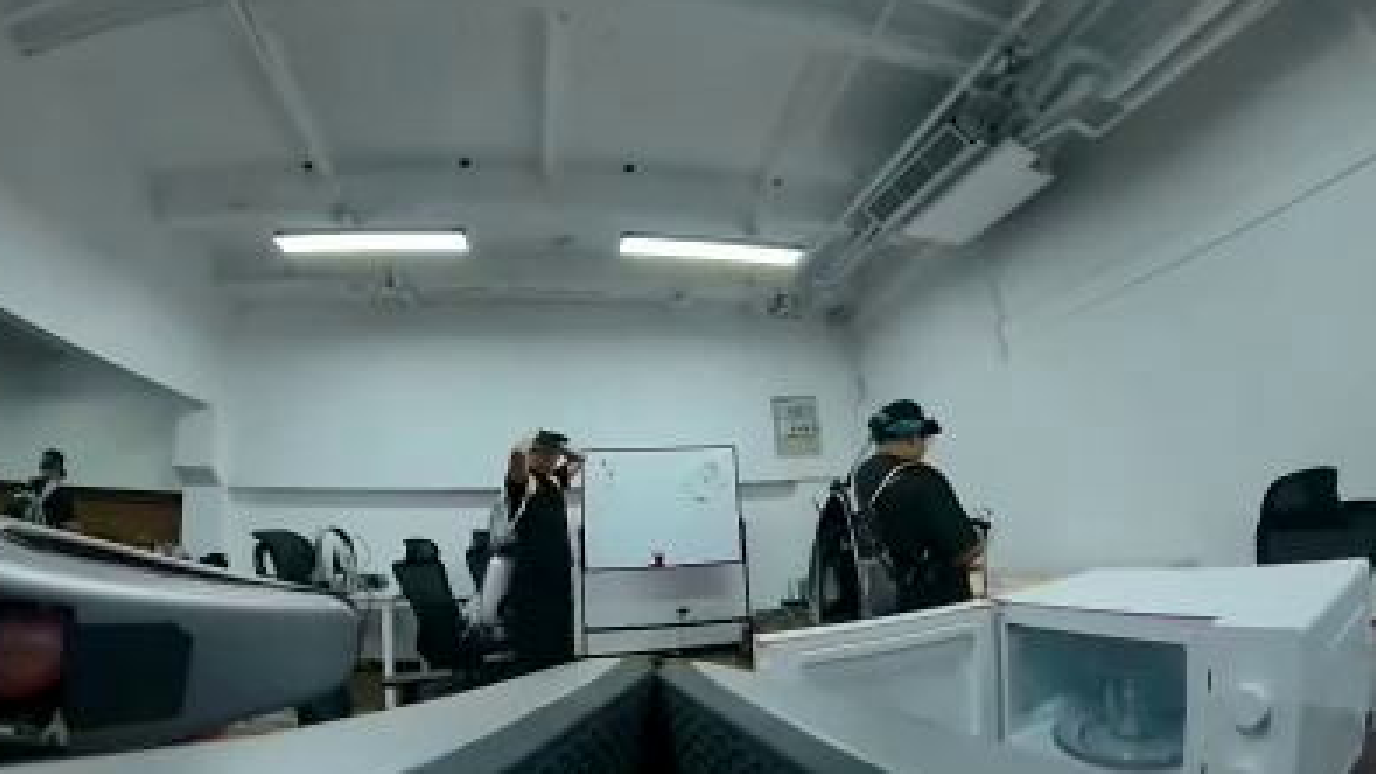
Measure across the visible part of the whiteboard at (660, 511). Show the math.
Real size ≈ 86.7 cm
Endpoints: (658, 451), (663, 566)
Apparent size = √((663 − 658)² + (566 − 451)²) = 115 px
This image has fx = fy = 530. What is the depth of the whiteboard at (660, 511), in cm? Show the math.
Distance from the camera = focal length × real size ÷ apparent size = 530 × 86.7 ÷ 115 = 399.6 cm
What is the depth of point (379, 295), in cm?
390.5
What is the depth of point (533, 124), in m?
2.88
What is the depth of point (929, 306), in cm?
388.7
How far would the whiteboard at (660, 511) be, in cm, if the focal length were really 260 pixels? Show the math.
Distance from the camera = focal length × real size ÷ apparent size = 260 × 86.7 ÷ 115 = 196.0 cm
